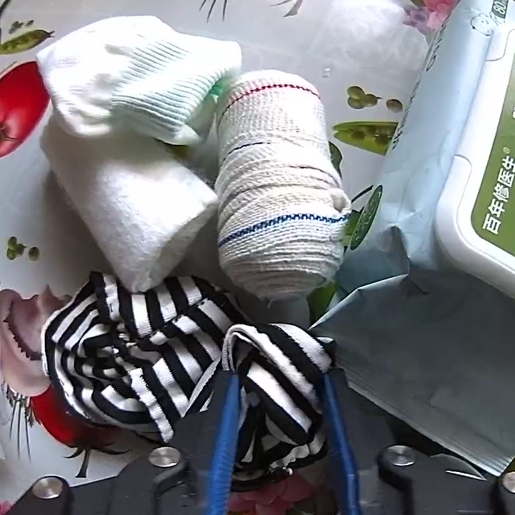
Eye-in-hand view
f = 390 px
### teleop here, will the rolled bandage at [278, 193] fit between the pads at 3 centimetres open? Yes or no?
no

### What's the distance between the black-and-white striped cloth at [152, 352] and the white folded towel at [126, 206] in centimetres? A rough figure will do. Use a full sentence.
The real-world distance between the black-and-white striped cloth at [152, 352] and the white folded towel at [126, 206] is approximately 5 centimetres.

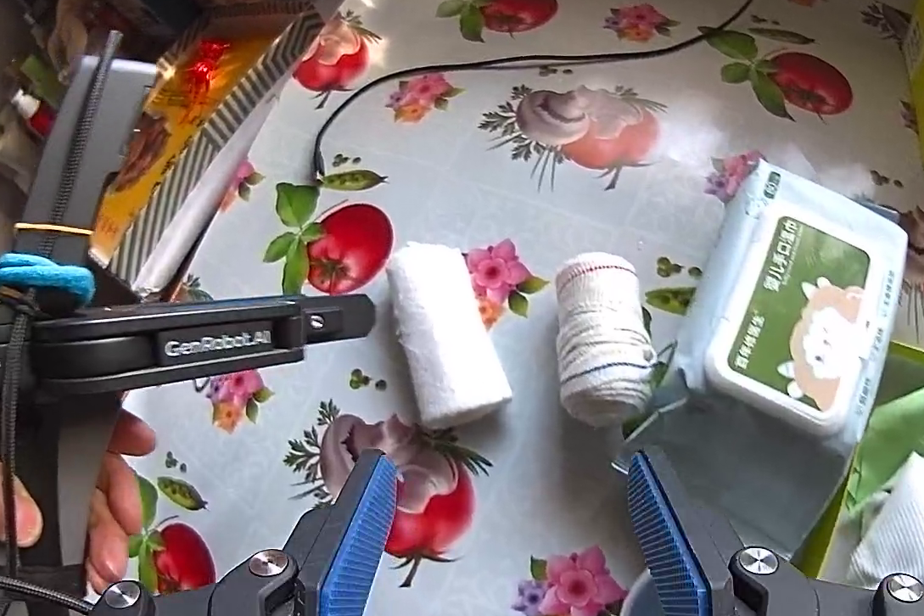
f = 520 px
### teleop here, will the striped bandage roll at [605, 338] fit between the pads at 9 centimetres open? Yes or no?
yes

### What's the distance between the striped bandage roll at [605, 338] and the wipes pack at [794, 317] in centimetres? A rough figure will do. Use a full sentence.
The real-world distance between the striped bandage roll at [605, 338] and the wipes pack at [794, 317] is approximately 8 centimetres.

